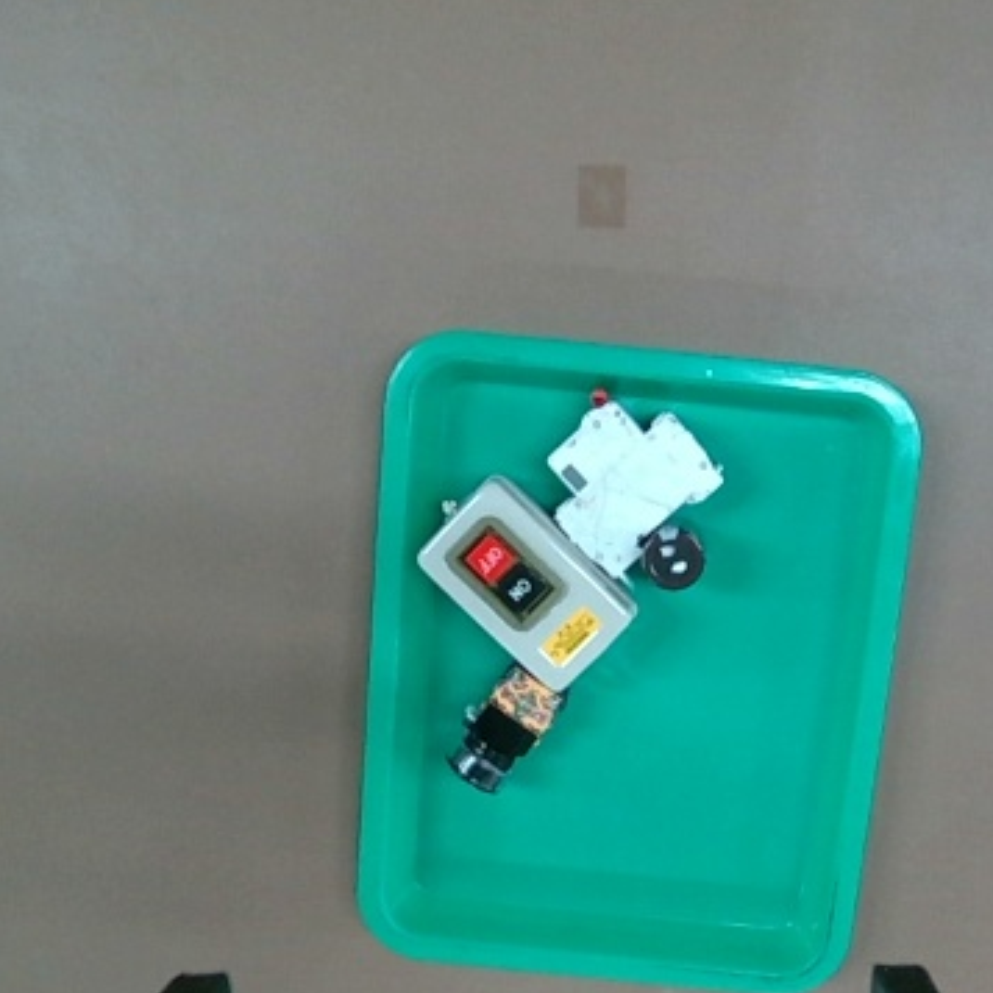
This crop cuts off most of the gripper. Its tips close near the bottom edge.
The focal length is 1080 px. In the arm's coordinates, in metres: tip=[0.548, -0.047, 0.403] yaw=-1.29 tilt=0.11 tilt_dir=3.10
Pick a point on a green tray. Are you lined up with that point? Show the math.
Green tray: pixel (401, 849)
Going straight down, the gripper lands at: (631, 563)
Error right in the image ≈ -0.128 m
Error up in the image ≈ -0.158 m
Image right, in the arm's axes = (cos(yaw), sin(yaw)) = (cos(-1.29), sin(-1.29)) = (0.277, -0.961)
Image up, in the arm's axes = (-sin(yaw), cos(yaw)) = (0.961, 0.277)
Move = error right × image right + error up × image up = -0.128 × (0.277, -0.961) + (-0.158) × (0.961, 0.277) = (-0.187, 0.079) m
New position = tip + move = (0.548, -0.047) + (-0.187, 0.079) = (0.361, 0.032) m
Length of the move = √((-0.187)² + 0.079²) = 0.203 m
Lined up (within 0.02 m)? 0.203 ≥ 0.02, so no
